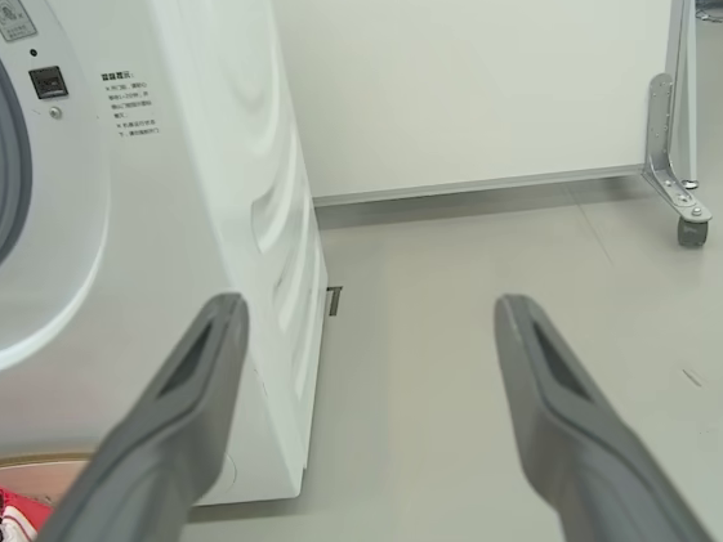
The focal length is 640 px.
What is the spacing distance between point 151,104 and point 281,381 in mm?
306

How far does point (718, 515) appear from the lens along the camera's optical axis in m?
0.587

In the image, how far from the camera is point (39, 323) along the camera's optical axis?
556mm

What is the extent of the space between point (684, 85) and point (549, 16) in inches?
10.23

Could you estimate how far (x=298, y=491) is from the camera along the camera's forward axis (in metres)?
0.660

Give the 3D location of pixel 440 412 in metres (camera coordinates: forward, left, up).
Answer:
(0.778, -0.095, -0.177)

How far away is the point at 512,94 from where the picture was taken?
1.063m

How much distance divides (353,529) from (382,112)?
27.54 inches

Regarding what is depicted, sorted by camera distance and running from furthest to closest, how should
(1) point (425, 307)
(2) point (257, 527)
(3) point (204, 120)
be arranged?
(1) point (425, 307)
(2) point (257, 527)
(3) point (204, 120)

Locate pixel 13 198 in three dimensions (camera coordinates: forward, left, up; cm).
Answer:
(50.3, 28.3, 5.8)

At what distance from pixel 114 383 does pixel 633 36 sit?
908mm

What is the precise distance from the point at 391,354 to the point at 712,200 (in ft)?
2.213

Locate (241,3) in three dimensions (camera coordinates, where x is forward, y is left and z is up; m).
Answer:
(0.679, 0.129, 0.283)

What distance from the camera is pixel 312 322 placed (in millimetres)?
881

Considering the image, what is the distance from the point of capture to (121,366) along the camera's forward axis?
56.2cm

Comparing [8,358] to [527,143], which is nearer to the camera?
[8,358]

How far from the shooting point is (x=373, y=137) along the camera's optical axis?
3.645 feet

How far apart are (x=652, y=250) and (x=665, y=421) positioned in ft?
1.316

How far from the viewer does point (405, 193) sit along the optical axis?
116.8 cm

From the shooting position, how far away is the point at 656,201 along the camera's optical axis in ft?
3.825

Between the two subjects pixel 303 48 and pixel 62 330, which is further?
pixel 303 48

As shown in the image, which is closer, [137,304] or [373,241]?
[137,304]

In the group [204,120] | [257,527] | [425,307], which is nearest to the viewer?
[204,120]
